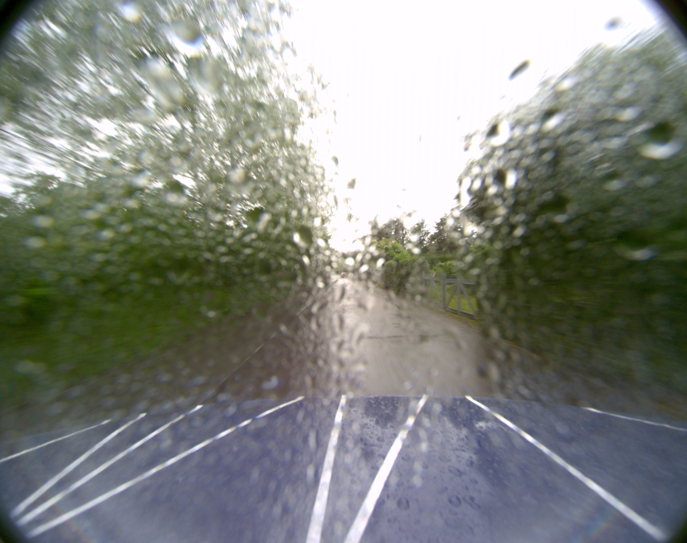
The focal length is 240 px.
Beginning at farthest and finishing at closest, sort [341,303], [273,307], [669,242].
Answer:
[341,303] → [273,307] → [669,242]

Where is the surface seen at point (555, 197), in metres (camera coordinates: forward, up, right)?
(3.02, 0.96, 2.64)

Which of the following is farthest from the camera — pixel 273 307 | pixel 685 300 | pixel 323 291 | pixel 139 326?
pixel 323 291

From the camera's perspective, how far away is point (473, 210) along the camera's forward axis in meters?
4.71

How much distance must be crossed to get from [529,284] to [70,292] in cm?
784

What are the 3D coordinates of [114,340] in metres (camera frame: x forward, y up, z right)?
(4.04, -1.10, -3.85)

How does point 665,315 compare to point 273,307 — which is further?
point 273,307

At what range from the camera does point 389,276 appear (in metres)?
18.7

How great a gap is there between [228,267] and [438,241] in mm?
36516

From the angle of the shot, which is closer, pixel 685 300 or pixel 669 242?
pixel 669 242

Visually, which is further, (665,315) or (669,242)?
(665,315)

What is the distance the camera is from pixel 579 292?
11.2ft

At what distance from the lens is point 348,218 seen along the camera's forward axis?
928 cm

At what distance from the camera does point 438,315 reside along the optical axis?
8253 mm

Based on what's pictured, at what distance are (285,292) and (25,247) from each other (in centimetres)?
1170

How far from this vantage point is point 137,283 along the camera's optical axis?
5.43m

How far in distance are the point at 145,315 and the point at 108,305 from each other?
0.59 metres

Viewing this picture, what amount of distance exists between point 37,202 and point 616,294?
7.18 m

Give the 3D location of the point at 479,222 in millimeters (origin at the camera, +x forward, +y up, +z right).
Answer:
(5002, 1078, 2797)

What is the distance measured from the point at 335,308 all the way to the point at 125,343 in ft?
25.7

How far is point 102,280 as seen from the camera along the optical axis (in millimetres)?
4246

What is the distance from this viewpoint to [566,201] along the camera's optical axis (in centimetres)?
288

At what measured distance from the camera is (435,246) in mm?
40046
